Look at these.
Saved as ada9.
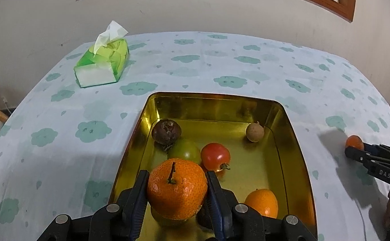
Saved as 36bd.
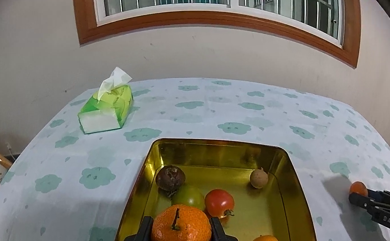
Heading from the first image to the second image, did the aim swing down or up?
up

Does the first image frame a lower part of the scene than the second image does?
yes

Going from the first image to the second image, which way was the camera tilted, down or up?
up

